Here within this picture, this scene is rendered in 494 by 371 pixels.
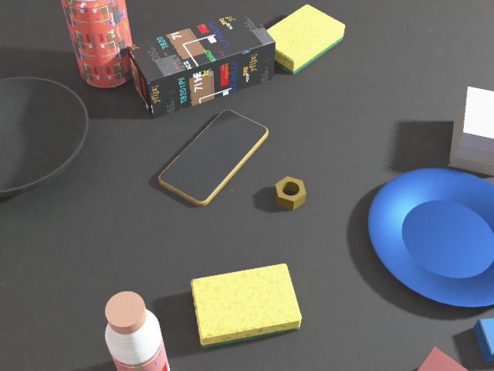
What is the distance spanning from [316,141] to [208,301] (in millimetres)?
269

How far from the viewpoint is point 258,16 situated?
35.66 inches

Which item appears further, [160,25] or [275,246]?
[160,25]

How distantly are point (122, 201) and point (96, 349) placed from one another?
0.179m

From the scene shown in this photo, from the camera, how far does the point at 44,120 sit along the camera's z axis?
2.464 ft

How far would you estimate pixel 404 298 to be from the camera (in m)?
0.611

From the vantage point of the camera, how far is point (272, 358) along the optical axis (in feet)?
1.869

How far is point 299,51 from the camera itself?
0.815m

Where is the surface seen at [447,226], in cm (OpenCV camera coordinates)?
(22.3, 4.6, 66.2)

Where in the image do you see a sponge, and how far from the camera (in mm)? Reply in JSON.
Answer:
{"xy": [245, 305], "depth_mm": 576}

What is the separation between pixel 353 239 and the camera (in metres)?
0.655

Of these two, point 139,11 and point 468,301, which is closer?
point 468,301

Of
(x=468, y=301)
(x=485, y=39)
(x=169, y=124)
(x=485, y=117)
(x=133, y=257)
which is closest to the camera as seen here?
(x=468, y=301)

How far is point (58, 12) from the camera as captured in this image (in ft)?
2.973

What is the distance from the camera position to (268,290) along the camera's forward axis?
58.7cm

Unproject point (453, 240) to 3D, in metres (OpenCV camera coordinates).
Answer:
(0.226, 0.060, 0.651)

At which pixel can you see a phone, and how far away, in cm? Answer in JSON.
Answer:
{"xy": [213, 158], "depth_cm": 71.6}

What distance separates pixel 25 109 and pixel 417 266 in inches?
20.12

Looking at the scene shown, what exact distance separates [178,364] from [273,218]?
195mm
